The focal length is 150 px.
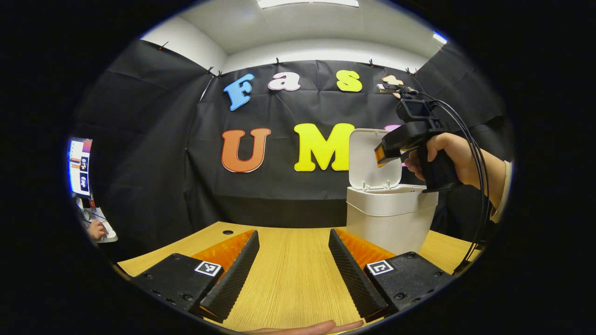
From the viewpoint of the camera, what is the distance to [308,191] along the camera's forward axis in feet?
2.296

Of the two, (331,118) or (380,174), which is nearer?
(380,174)

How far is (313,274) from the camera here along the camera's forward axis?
0.307 metres

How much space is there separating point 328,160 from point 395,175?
0.380 meters

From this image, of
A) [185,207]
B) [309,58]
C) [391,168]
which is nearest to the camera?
[391,168]

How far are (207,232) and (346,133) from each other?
2.959ft

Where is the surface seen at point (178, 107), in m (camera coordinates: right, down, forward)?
(-0.733, -0.451, 0.626)

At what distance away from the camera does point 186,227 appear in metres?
0.646

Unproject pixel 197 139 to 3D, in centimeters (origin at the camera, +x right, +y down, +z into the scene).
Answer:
(-60.4, -22.3, 75.1)

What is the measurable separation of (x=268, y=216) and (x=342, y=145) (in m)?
0.562

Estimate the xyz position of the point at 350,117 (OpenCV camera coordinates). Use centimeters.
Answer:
(32.0, -35.6, 78.3)

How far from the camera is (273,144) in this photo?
0.777 metres

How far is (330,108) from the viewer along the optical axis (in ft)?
2.603

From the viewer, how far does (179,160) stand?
0.678m

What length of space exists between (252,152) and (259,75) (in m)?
0.701

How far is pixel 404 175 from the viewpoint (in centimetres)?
69.3

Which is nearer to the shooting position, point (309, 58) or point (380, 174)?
point (380, 174)

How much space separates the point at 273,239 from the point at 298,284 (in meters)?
0.297

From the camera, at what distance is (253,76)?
854mm

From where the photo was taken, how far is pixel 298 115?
79.7cm

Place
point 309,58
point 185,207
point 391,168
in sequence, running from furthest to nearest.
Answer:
point 309,58, point 185,207, point 391,168

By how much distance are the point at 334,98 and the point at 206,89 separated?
952 millimetres

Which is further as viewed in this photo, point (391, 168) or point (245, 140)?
point (245, 140)
